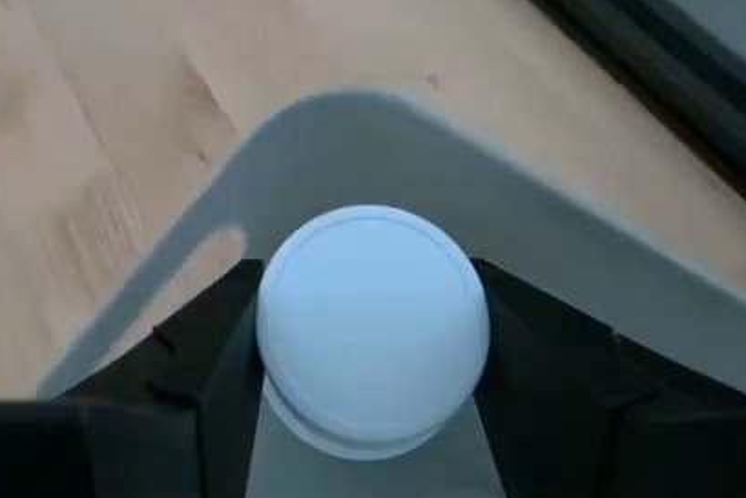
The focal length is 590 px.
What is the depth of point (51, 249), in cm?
21.8
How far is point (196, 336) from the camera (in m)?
0.073
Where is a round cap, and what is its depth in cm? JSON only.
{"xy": [374, 321], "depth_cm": 8.3}
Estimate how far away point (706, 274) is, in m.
0.161
